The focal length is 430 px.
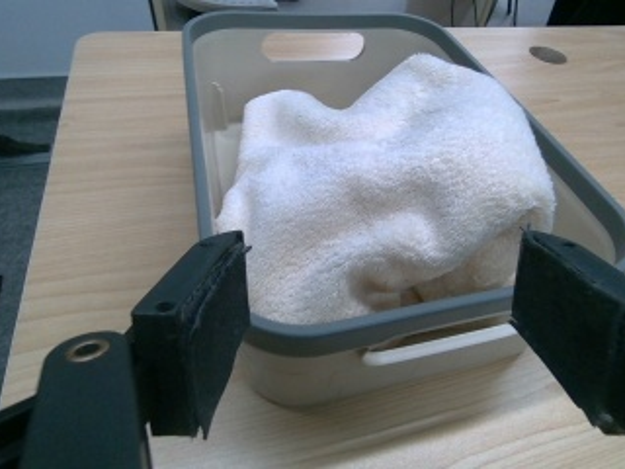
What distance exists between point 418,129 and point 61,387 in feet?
0.552

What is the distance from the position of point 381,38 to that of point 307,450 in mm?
305

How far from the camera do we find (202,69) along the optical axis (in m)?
0.308

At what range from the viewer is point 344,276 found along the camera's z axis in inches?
6.38

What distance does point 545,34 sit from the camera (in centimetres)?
57.3

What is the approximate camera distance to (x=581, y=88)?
1.534 feet

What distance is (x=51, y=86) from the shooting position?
1.356 m

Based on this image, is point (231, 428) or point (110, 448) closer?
point (110, 448)

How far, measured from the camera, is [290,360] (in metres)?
0.163

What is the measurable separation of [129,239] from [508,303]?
0.228 meters

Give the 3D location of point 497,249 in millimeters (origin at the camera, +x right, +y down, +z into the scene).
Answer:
(76, 6, 169)

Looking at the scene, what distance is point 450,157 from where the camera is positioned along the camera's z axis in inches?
6.31

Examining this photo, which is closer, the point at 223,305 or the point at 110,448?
the point at 110,448

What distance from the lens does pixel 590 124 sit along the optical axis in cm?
41.9

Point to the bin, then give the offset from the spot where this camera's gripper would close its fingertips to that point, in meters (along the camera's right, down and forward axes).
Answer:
(598,212), offset (0.127, -0.019, 0.091)

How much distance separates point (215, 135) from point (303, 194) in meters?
0.199

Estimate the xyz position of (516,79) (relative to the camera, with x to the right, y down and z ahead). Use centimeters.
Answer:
(23.4, -17.8, 47.1)

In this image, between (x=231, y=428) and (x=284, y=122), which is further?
(x=284, y=122)
